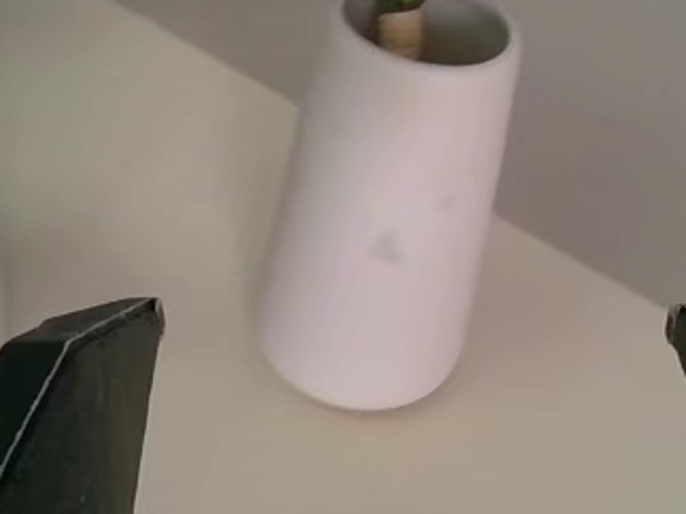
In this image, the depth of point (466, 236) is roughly 269 mm.
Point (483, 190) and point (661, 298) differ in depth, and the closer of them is point (483, 190).
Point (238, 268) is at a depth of 354 mm.
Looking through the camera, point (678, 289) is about 390 mm away.
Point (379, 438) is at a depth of 309 mm.
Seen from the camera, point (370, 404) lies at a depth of 309 mm.
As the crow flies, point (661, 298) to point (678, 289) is 12 mm.
